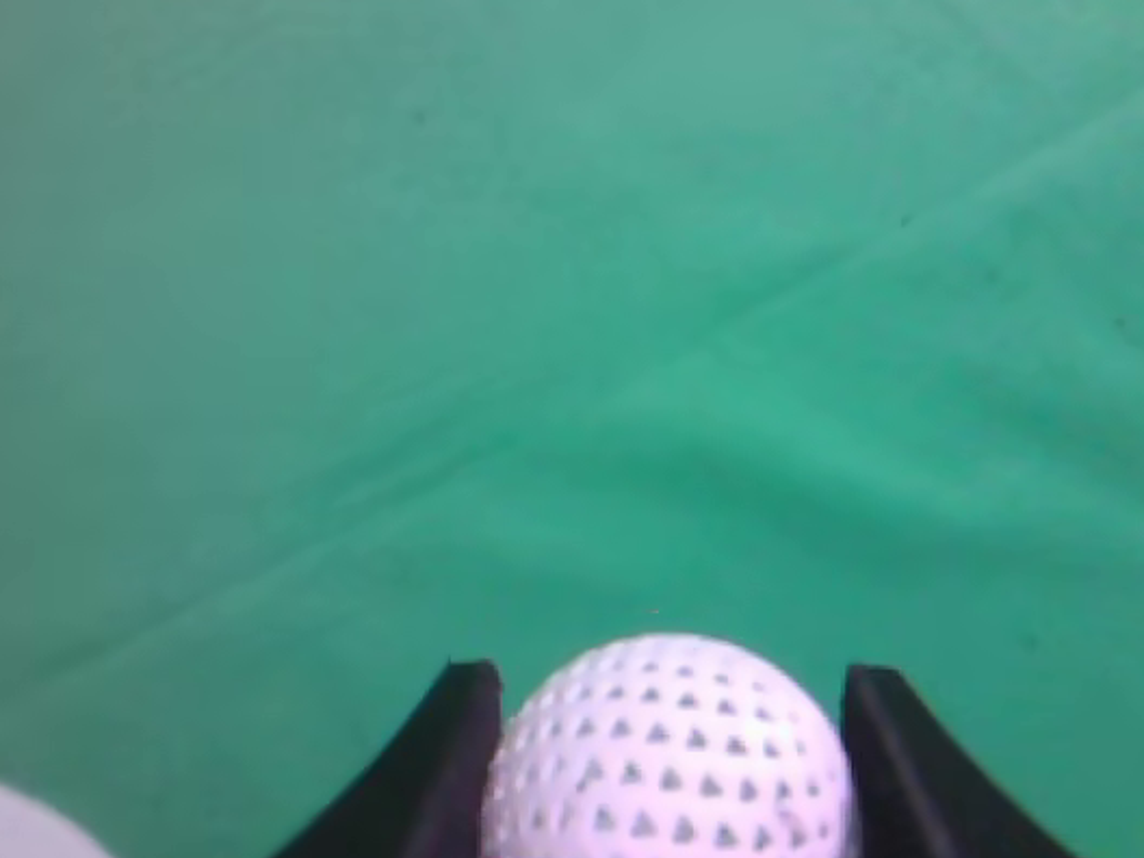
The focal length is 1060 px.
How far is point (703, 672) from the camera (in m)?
0.101
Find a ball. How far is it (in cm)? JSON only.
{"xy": [670, 822], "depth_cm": 9.0}
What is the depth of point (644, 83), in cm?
19.3
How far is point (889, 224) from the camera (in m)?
0.196
